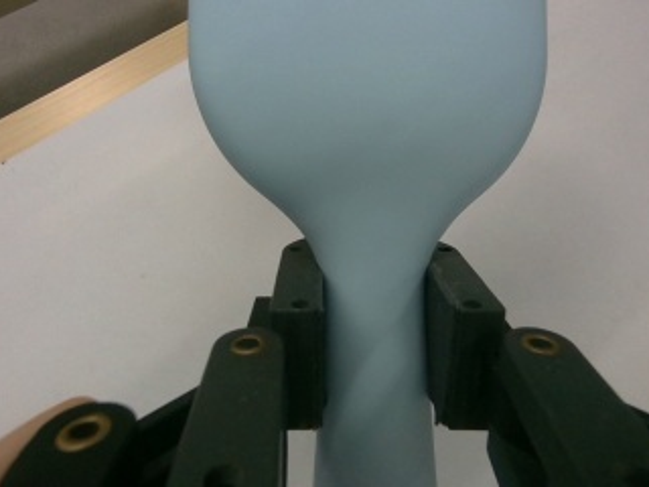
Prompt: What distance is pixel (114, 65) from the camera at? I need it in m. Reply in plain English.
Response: Measured from the camera, pixel (114, 65) is 0.416m away.

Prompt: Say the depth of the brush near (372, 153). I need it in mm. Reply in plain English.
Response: The distance between the lens and the brush near (372, 153) is 71mm.

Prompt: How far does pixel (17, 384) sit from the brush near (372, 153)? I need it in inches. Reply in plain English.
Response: Straight-line distance, the brush near (372, 153) to pixel (17, 384): 9.1in.

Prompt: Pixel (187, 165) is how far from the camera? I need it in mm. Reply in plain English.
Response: Seen from the camera, pixel (187, 165) lies at a depth of 283mm.

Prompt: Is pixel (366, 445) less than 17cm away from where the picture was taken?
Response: Yep

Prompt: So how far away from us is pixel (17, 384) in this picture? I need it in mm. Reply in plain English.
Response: The estimated depth of pixel (17, 384) from the camera is 216mm.

